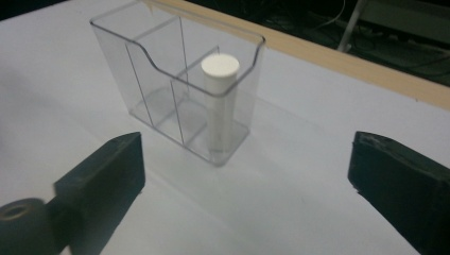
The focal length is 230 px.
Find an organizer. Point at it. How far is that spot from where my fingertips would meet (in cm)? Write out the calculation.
Where the fingertips would meet: at (242, 140), depth ~ 11.2 cm
Organizer: at (158, 39), depth ~ 21.6 cm
Forward = object depth - fingertip depth = 21.6 - 11.2 = 10.4 cm
Right of the fingertips ~ -7.1 cm
Down from the fingertips ~ -8.9 cm
Straight-line distance = sqrt(forward**2 + right**2 + down**2) = sqrt(10.4**2 + (-7.1)**2 + (-8.9)**2) = 15.4 cm
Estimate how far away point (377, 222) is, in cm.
18.0
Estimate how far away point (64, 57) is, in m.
0.327
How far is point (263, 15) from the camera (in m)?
1.699
